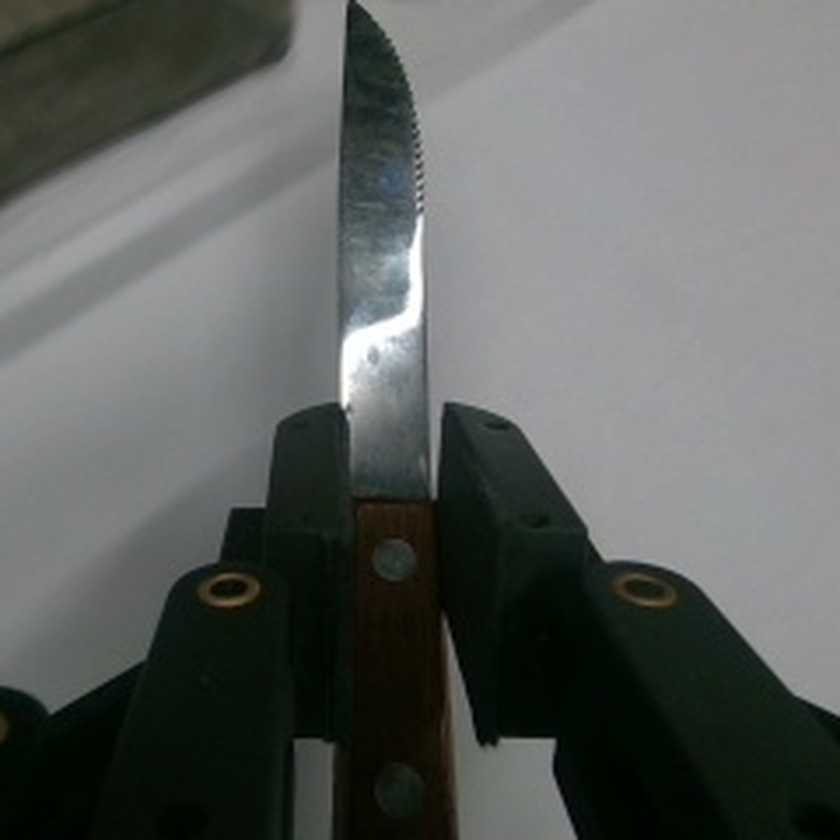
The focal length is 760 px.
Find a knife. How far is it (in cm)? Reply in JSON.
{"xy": [390, 778], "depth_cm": 7.7}
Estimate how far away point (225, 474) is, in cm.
13.4
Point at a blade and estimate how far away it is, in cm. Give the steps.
Location: (379, 190)
Edge pixels: (340, 253), (417, 251)
Span in pixels = √((417 − 340)² + (253 − 251)²) = 77 px
Real span ≈ 1.1 cm
Distance from the camera = focal length × real span ÷ span in pixels = 760 × 1.1 ÷ 77 = 10.9 cm
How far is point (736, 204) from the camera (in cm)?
17.6
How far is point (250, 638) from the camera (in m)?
0.063
